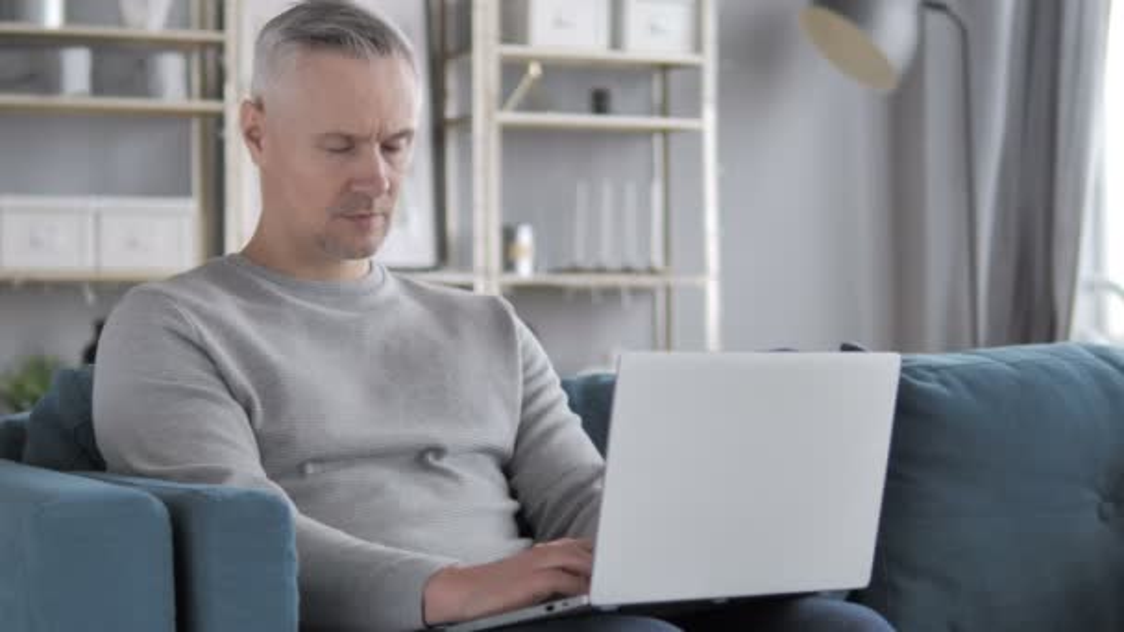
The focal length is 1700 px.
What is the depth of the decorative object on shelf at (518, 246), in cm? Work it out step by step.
Opposite edges: (519, 222), (519, 275)
Actual size ≈ 14.5 cm
Size in the image = 275 - 222 = 53 px
Distance from the camera = focal length · actual size / size in the image = 1700 · 14.5 / 53 = 465.1 cm
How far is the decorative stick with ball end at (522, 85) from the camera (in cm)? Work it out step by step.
Opposite edges: (539, 61), (508, 111)
Actual size ≈ 16.4 cm
Size in the image = √((539 - 508)² + (111 - 61)²) = 59 px
Distance from the camera = focal length · actual size / size in the image = 1700 · 16.4 / 59 = 472.5 cm
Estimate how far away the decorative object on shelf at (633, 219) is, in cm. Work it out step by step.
Opposite edges: (633, 180), (632, 270)
Actual size ≈ 26.6 cm
Size in the image = √((633 - 632)² + (270 - 180)²) = 90 px
Distance from the camera = focal length · actual size / size in the image = 1700 · 26.6 / 90 = 502.4 cm
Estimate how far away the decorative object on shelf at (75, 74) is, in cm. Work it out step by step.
Opposite edges: (75, 47), (75, 95)
Actual size ≈ 12.2 cm
Size in the image = 95 - 47 = 48 px
Distance from the camera = focal length · actual size / size in the image = 1700 · 12.2 / 48 = 432.1 cm
